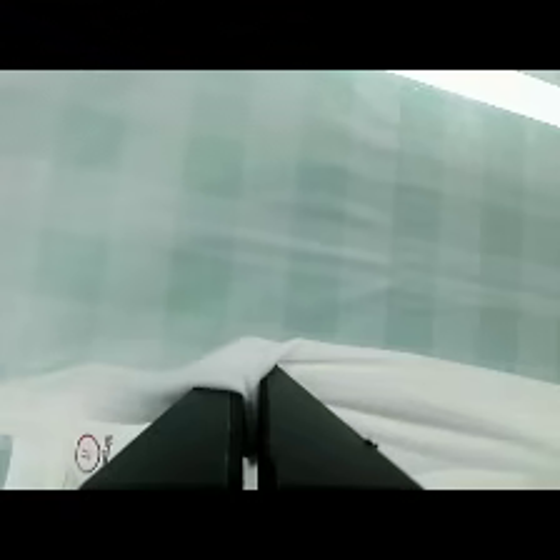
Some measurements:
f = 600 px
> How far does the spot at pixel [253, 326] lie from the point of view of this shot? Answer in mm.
389
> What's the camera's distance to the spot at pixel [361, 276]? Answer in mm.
420
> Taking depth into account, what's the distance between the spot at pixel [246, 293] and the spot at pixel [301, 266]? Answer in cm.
4
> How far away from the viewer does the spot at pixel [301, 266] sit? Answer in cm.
41
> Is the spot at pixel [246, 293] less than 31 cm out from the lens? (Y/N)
N
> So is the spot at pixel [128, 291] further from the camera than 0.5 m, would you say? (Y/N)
N
